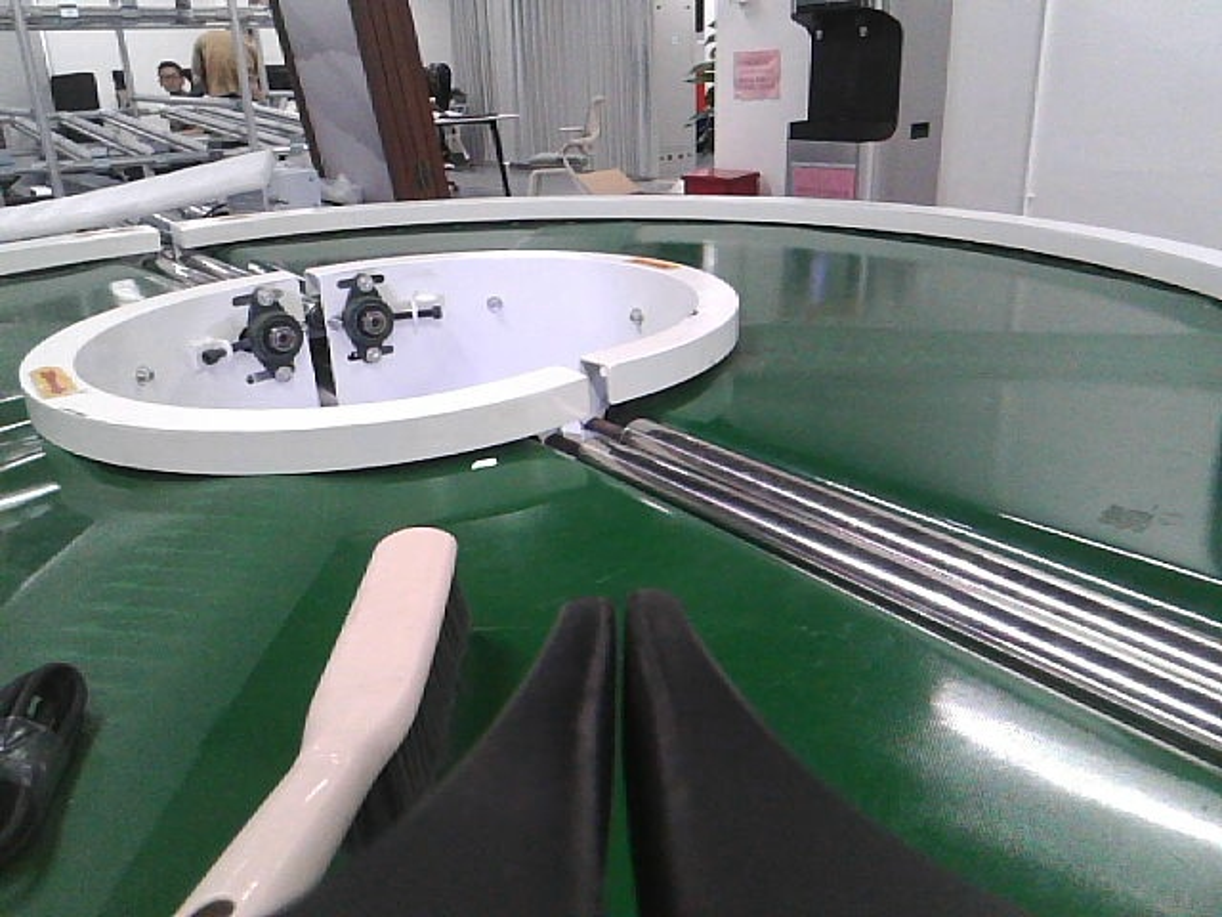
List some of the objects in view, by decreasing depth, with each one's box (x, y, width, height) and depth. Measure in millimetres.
1. black plastic part: [342, 288, 53, 71]; 1134 mm
2. black plastic part: [246, 308, 60, 63]; 1051 mm
3. white curved frame: [19, 264, 720, 212]; 670 mm
4. metal rod: [577, 436, 645, 321]; 381 mm
5. black plastic part: [0, 663, 88, 202]; 359 mm

